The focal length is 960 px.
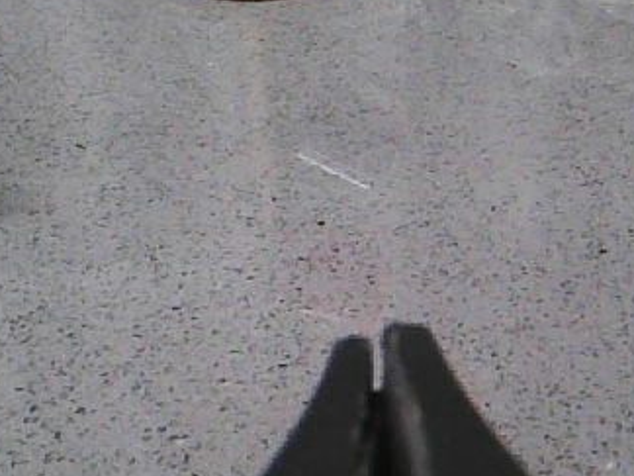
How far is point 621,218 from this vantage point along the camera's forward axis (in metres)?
0.397

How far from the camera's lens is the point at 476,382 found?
0.325 meters

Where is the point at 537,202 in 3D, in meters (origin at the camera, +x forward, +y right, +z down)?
(0.406, 0.094, -0.015)

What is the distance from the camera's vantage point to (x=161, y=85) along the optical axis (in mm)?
491

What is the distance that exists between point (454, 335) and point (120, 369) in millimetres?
115

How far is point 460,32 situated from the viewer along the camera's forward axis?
21.41 inches

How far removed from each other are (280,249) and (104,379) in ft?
0.286

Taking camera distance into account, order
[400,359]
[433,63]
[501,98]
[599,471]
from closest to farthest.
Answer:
[400,359], [599,471], [501,98], [433,63]

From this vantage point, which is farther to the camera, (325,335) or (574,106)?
(574,106)

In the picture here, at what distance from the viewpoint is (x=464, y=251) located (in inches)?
14.95

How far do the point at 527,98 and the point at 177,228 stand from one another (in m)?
0.196

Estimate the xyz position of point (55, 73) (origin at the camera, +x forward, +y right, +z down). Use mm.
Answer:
(501, -134, -85)

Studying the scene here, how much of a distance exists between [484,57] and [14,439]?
1.046ft

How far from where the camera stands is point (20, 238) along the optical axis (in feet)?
1.279

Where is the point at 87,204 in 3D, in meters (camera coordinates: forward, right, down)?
(0.408, -0.095, -0.014)

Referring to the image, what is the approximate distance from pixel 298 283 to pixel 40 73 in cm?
21.7

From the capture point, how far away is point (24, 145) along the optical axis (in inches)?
17.52

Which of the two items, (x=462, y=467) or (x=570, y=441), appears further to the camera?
(x=570, y=441)

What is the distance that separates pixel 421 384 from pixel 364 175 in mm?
329

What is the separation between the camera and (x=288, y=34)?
1.773ft

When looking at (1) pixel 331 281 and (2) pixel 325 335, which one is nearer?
(2) pixel 325 335

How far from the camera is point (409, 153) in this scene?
0.438 meters

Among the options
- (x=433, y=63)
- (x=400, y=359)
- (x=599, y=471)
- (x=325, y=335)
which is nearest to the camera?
(x=400, y=359)
